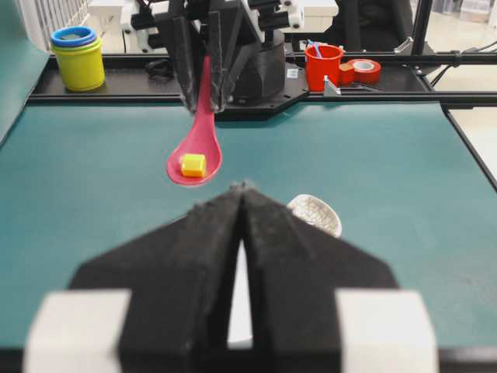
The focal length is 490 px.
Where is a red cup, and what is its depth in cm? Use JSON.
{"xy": [324, 65], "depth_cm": 81.2}
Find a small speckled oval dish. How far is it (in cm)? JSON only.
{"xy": [316, 212], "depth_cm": 53.2}
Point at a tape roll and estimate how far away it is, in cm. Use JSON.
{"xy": [363, 70], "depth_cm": 86.4}
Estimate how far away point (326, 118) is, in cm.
75.9
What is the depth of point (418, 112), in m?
0.772
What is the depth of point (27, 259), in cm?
52.2
